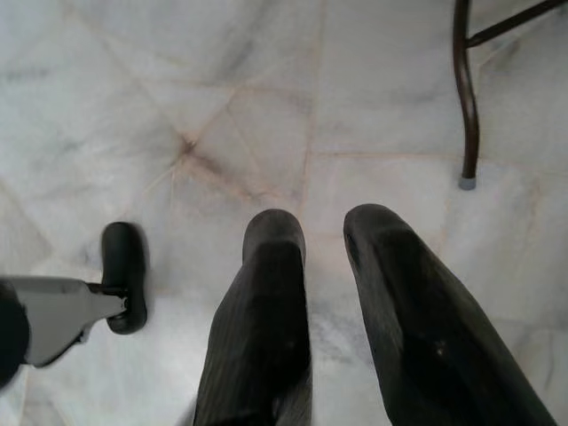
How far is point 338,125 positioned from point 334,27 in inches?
7.24

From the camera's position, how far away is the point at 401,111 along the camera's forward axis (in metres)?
0.650

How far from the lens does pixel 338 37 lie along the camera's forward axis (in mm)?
656

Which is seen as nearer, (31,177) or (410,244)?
(410,244)

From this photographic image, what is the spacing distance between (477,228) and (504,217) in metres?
0.054

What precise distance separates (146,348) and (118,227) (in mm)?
220

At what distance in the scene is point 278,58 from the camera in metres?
0.654

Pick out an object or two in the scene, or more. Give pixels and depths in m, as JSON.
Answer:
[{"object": "dark worktop leg", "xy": [466, 98], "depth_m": 0.619}]

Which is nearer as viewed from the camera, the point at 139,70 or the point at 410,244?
the point at 410,244

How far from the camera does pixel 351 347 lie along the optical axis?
63.6 cm

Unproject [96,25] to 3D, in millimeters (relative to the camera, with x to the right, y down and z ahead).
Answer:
(-349, -346, 662)

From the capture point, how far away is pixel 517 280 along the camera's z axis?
2.119ft

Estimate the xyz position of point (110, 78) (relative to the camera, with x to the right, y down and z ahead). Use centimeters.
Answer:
(-32.0, -24.5, 65.7)

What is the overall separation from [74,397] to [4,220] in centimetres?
34.5

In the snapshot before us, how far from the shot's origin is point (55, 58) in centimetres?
66.3

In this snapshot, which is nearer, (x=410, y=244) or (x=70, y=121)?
(x=410, y=244)

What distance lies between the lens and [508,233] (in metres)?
0.647

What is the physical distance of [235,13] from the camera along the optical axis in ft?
2.151
